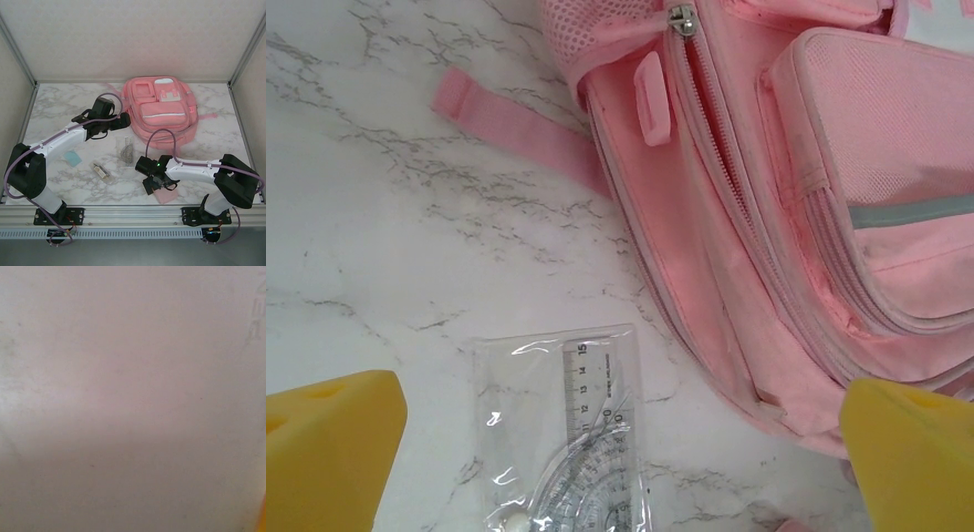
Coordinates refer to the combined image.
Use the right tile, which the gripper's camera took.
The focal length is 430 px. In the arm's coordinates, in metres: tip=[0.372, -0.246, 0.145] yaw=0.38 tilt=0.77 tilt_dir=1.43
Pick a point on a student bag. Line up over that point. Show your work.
Student bag: pixel (798, 200)
Going straight down, the gripper lands at: (508, 357)
Gap right in the image: about 0.095 m
Gap up in the image: about 0.068 m
Image right, in the arm's axes = (cos(yaw), sin(yaw)) = (cos(0.38), sin(0.38)) = (0.929, 0.371)
Image up, in the arm's axes = (-sin(yaw), cos(yaw)) = (-0.371, 0.929)
Move = gap right * image right + gap up * image up = 0.095 * (0.929, 0.371) + 0.068 * (-0.371, 0.929) = (0.063, 0.098) m
Target = tip + move = (0.372, -0.246) + (0.063, 0.098) = (0.435, -0.148) m
Distance to move = sqrt(0.063^2 + 0.098^2) = 0.117 m
Lined up to begin with (within 0.02 m)? 0.117 >= 0.02, so no
